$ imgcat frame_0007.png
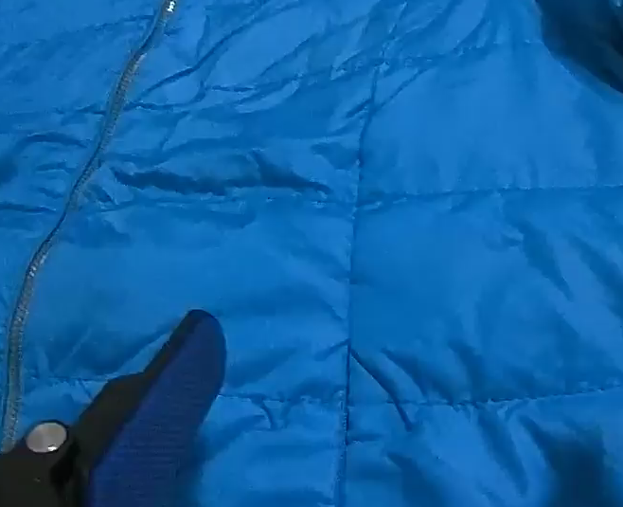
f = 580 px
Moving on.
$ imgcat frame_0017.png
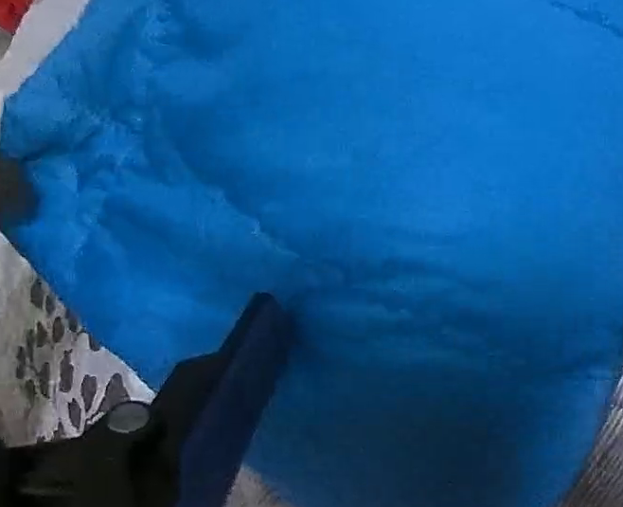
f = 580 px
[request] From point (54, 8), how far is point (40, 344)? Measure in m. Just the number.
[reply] 0.37
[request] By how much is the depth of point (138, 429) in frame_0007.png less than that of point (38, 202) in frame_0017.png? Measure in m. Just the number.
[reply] 0.10
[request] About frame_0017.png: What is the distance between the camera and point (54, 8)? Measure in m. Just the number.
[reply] 0.53
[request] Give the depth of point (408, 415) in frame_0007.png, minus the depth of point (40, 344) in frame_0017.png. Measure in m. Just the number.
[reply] -0.20
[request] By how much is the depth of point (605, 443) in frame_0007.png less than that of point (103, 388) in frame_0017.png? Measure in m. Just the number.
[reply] 0.16
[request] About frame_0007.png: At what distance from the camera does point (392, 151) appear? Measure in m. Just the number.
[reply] 0.19
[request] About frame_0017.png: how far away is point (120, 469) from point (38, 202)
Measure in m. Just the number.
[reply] 0.13
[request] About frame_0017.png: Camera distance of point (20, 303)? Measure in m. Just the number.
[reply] 0.39
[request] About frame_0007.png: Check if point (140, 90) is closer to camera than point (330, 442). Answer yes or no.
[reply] No.
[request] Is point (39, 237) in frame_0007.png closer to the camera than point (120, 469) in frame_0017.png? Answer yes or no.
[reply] No.
